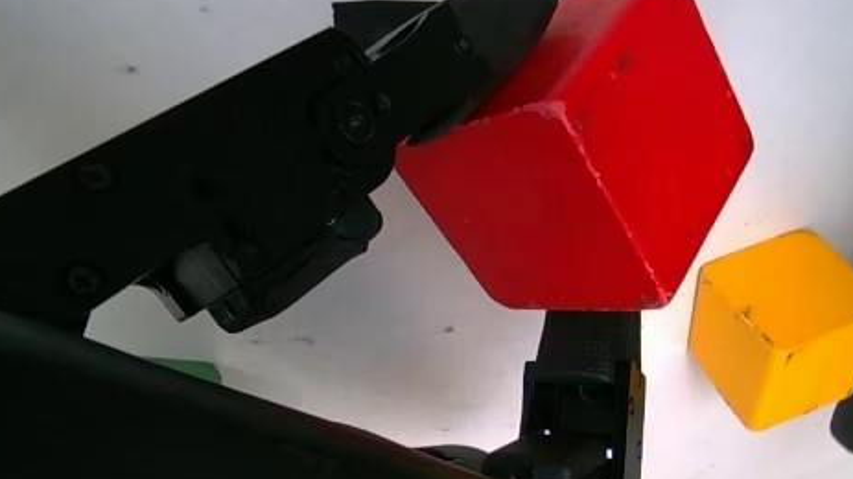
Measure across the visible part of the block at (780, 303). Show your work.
True size ≈ 6.3 cm
Opposite edges: (758, 245), (819, 405)
Apparent size = √((819 − 758)² + (405 − 245)²) = 171 px
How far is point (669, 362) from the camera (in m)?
0.31
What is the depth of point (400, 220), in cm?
21.1
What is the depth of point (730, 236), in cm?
26.5
